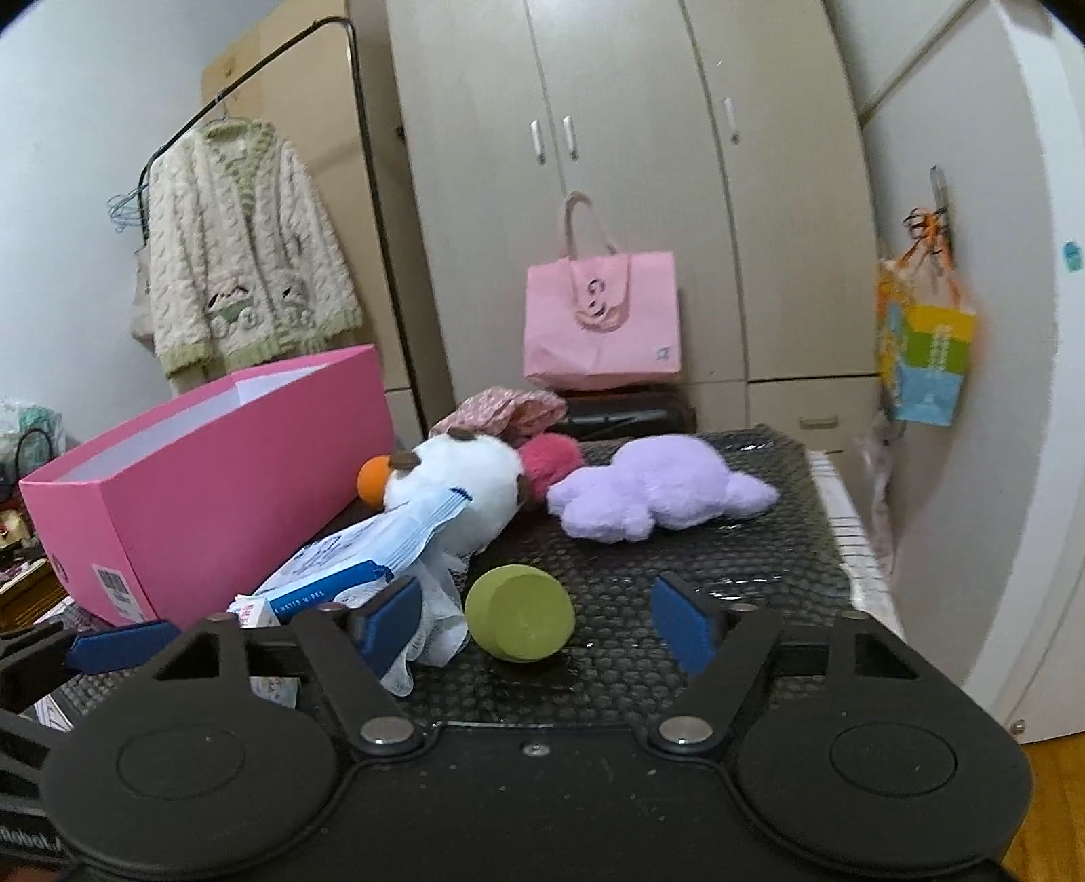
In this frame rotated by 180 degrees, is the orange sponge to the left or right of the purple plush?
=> right
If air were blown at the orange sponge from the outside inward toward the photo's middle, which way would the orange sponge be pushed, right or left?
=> right
